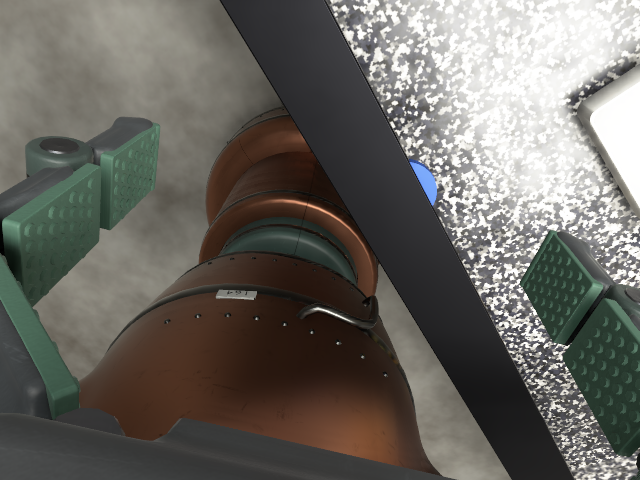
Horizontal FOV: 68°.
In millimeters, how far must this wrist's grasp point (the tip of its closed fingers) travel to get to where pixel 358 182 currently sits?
321

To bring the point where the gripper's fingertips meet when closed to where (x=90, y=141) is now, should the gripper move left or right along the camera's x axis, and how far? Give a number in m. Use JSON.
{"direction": "left", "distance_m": 0.076}

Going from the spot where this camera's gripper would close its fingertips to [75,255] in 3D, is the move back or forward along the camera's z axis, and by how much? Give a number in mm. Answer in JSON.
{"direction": "back", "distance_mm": 48}

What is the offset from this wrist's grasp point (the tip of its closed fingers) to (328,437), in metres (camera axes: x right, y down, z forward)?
(-0.004, 0.169, 0.210)

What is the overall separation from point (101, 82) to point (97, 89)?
0.024 metres

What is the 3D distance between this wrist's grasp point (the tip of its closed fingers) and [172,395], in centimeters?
28.4

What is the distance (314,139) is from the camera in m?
0.467

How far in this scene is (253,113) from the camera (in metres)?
1.299

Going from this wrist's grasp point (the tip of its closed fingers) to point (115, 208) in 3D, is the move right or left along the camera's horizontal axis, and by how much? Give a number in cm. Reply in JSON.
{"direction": "left", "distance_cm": 7.1}

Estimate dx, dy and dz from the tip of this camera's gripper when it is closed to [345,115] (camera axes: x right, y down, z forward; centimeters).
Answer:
(1.3, -10.7, 28.4)

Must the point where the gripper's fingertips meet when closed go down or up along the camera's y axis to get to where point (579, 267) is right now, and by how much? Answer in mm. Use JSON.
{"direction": "down", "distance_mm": 20}

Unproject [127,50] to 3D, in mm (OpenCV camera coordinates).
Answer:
(-501, -493, 1241)

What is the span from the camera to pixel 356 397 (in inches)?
17.13

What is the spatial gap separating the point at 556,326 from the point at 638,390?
0.125ft

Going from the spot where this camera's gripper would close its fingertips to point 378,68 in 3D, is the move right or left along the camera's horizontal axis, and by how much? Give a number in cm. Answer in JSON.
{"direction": "right", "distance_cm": 4.3}

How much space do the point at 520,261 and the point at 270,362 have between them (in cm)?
30.0

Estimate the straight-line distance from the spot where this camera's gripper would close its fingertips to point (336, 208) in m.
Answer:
0.760

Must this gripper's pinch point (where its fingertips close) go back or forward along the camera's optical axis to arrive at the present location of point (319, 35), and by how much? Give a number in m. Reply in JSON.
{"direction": "forward", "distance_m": 0.251}

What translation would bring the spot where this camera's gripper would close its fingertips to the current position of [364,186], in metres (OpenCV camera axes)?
(0.035, -0.043, 0.318)

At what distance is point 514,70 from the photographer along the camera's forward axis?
43.5cm
